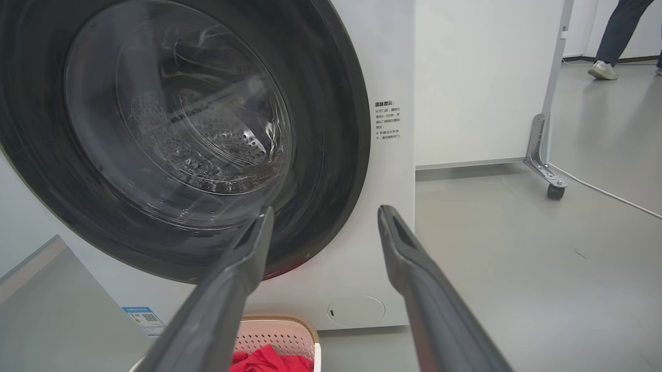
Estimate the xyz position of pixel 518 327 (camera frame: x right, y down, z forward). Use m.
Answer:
(0.382, 0.287, 0.502)

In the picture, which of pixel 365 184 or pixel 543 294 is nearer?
pixel 365 184

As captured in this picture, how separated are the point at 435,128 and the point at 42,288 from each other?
1.52 m

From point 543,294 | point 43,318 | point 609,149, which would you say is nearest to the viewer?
point 543,294

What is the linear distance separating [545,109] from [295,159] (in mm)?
968

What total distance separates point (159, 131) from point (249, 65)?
7.03 inches

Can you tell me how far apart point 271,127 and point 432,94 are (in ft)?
2.27

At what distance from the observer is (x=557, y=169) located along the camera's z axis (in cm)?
100.4

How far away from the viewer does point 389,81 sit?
0.32 meters

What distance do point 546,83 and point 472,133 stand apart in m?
0.27

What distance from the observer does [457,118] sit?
3.035ft

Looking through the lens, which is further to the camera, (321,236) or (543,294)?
(543,294)

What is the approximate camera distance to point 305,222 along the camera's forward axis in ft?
1.30

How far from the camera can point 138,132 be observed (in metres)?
0.40

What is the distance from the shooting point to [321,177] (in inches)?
14.50

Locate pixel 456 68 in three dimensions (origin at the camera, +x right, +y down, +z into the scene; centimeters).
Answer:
(39.3, -37.0, 85.3)

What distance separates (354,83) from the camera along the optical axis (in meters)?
0.31

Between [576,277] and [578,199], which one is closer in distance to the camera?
[576,277]

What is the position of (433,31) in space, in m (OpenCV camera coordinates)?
(0.301, -0.455, 0.807)

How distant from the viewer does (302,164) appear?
14.66 inches

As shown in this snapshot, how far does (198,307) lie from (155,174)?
42.9 cm

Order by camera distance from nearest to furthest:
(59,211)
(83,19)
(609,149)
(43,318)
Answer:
(83,19) → (59,211) → (43,318) → (609,149)

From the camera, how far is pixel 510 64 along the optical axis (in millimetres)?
841
